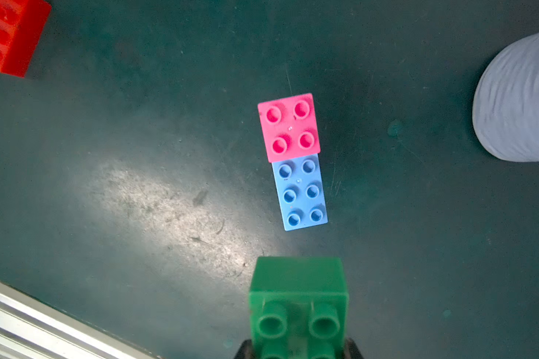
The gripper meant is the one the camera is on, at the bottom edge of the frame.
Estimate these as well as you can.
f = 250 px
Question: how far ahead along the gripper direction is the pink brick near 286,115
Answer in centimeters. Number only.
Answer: 9.5

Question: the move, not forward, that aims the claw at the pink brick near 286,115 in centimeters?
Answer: 0.2 left; 7.2 up

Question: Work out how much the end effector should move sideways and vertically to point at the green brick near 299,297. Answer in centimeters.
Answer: 0.3 right; 3.1 up

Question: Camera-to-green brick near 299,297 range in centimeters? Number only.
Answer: 7.9

